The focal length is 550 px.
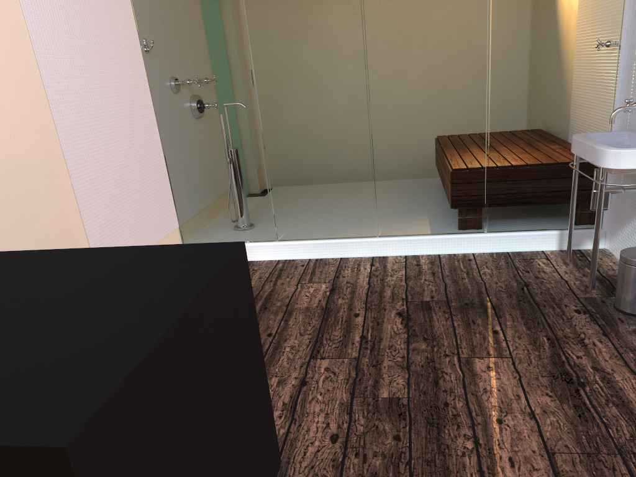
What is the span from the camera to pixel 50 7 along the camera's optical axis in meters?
2.53

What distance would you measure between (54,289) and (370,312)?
181 cm

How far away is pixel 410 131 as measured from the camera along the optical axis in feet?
10.9

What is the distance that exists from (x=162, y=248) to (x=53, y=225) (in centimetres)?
122

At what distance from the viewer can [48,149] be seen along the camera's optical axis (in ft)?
8.02

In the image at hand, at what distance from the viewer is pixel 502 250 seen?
350cm

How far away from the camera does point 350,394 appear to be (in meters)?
2.15

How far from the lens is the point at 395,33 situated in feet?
10.4

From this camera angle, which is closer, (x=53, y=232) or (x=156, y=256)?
(x=156, y=256)

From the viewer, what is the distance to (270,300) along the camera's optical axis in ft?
10.1

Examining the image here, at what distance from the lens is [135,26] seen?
3324 millimetres

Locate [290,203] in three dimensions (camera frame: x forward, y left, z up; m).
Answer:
(3.60, 0.18, 0.37)

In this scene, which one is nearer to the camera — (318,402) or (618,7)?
(318,402)

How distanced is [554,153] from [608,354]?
4.77ft

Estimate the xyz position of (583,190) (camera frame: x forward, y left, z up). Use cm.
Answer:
(332, -160, 42)

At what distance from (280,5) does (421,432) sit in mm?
2508

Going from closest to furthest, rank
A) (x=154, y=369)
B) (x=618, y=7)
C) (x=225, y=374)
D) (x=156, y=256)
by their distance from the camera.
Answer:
(x=154, y=369) < (x=225, y=374) < (x=156, y=256) < (x=618, y=7)

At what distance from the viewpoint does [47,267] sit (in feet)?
4.68

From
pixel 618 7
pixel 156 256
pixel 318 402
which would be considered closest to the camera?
pixel 156 256

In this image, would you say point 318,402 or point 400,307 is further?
point 400,307

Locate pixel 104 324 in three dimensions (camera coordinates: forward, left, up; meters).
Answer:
(1.05, 0.41, -0.12)

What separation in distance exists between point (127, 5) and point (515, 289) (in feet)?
9.05

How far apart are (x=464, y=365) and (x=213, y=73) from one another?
2.29 metres
